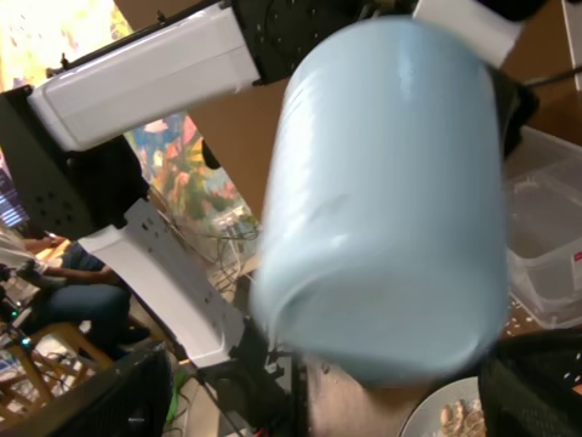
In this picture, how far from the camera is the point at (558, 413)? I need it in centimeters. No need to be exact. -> I'd say 6 cm.
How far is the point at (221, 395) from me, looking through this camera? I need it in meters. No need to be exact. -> 0.47 m, roughly.
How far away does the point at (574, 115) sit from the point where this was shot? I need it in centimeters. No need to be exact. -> About 79 cm from the camera.
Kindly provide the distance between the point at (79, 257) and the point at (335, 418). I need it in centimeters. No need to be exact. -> About 172 cm apart.
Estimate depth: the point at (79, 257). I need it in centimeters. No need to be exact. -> It's 188 cm away.
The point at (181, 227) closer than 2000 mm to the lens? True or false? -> false
